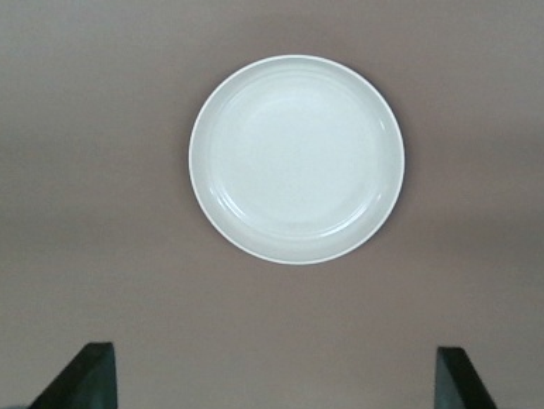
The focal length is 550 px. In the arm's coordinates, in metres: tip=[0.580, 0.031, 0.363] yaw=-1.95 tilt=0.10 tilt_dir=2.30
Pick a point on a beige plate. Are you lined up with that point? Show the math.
Beige plate: pixel (296, 158)
Going straight down, the gripper lands at: (318, 144)
Error right in the image ≈ -0.021 m
Error up in the image ≈ -0.014 m
Image right, in the arm's axes = (cos(yaw), sin(yaw)) = (cos(-1.95), sin(-1.95)) = (-0.370, -0.929)
Image up, in the arm's axes = (-sin(yaw), cos(yaw)) = (0.929, -0.370)
Move = error right · image right + error up · image up = -0.021 · (-0.370, -0.929) + (-0.014) · (0.929, -0.370) = (-0.005, 0.025) m
Target = tip + move = (0.580, 0.031) + (-0.005, 0.025) = (0.575, 0.056) m
Length of the move = √((-0.005)² + 0.025²) = 0.025 m
Lined up (within 0.02 m)? 0.025 ≥ 0.02, so no
